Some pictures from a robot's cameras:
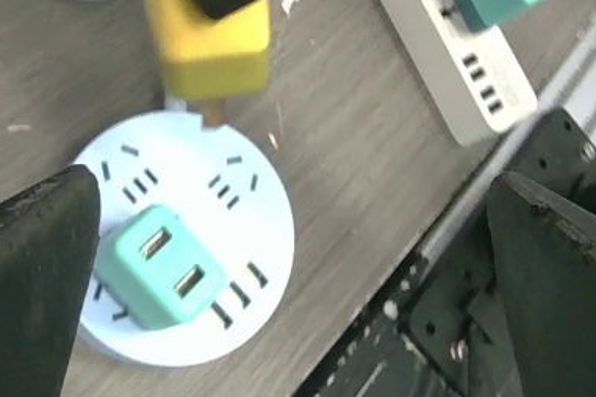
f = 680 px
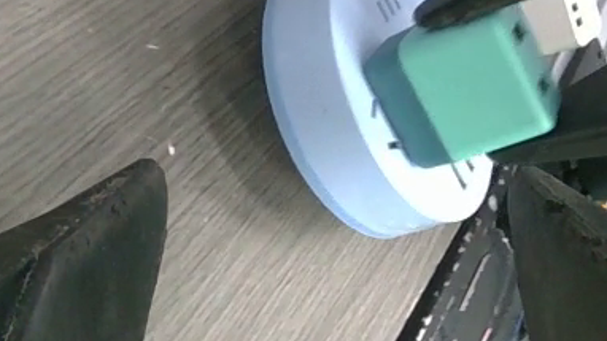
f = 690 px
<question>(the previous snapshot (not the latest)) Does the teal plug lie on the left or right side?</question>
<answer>left</answer>
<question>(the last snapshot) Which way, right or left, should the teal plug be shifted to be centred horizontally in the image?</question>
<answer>left</answer>
